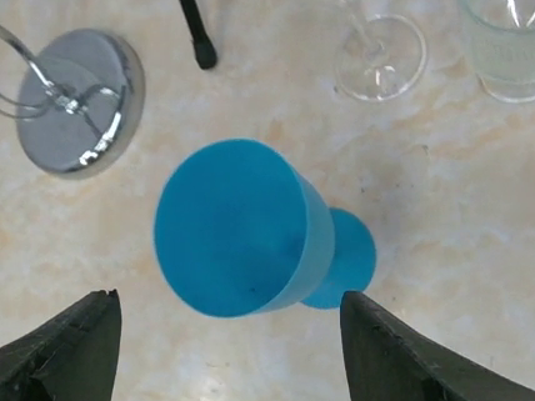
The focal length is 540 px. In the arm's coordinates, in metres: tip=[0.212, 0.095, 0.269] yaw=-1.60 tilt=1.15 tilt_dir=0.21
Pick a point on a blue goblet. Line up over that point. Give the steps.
Blue goblet: at (234, 259)
Going straight down, the gripper lands at: (402, 328)
Gap right in the image ≈ -0.055 m
Gap up in the image ≈ 0.031 m
Image right, in the arm's axes = (cos(yaw), sin(yaw)) = (cos(-1.60), sin(-1.60)) = (-0.029, -1.000)
Image up, in the arm's axes = (-sin(yaw), cos(yaw)) = (1.000, -0.029)
Move = gap right × image right + gap up × image up = -0.055 × (-0.029, -1.000) + 0.031 × (1.000, -0.029) = (0.033, 0.054) m
New position = tip + move = (0.212, 0.095) + (0.033, 0.054) = (0.245, 0.149) m
Length of the move = √(0.033² + 0.054²) = 0.063 m
Lined up already (within 0.02 m)? 0.063 ≥ 0.02, so no
